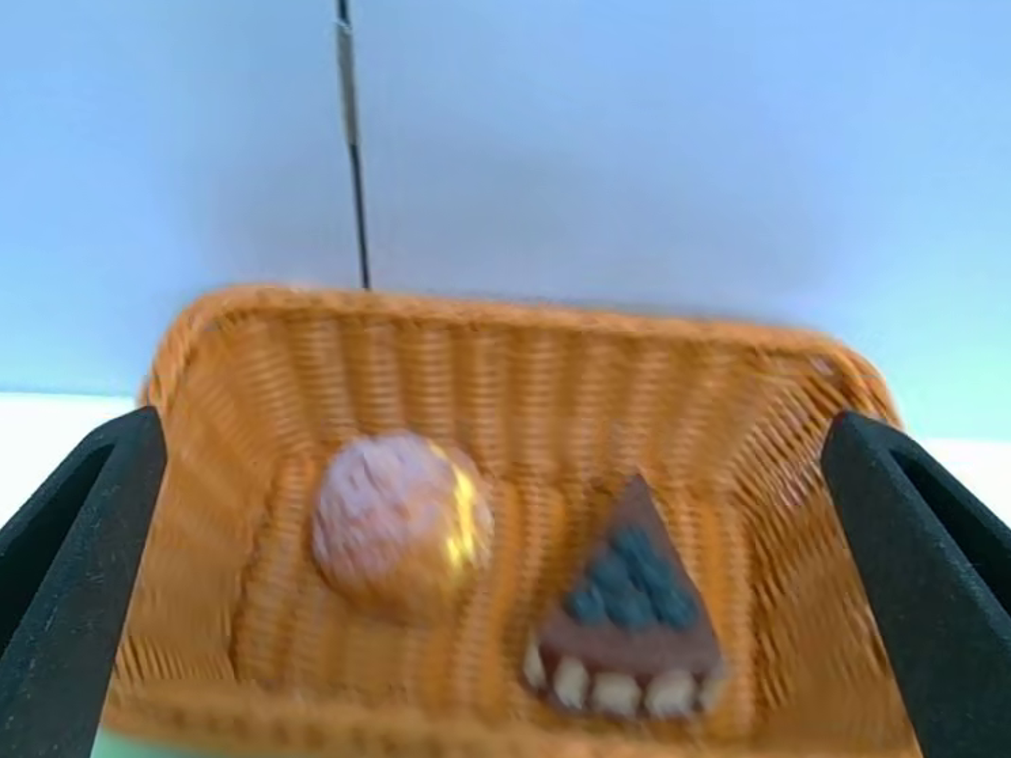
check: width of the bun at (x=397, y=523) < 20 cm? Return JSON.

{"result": true}

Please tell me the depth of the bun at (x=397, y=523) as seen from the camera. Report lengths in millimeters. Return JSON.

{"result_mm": 340}

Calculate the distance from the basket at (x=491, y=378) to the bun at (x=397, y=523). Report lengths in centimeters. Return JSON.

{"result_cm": 9.4}

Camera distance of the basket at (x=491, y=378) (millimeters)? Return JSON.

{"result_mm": 398}

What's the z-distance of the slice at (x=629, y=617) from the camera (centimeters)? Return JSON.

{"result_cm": 32.2}

